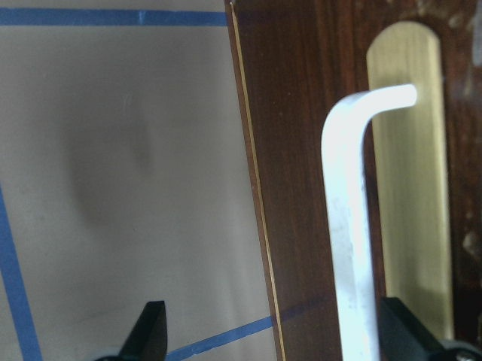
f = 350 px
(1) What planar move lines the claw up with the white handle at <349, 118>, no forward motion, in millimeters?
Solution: 21 millimeters to the right and 83 millimeters up.
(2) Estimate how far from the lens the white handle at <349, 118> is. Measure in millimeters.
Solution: 110 millimeters.
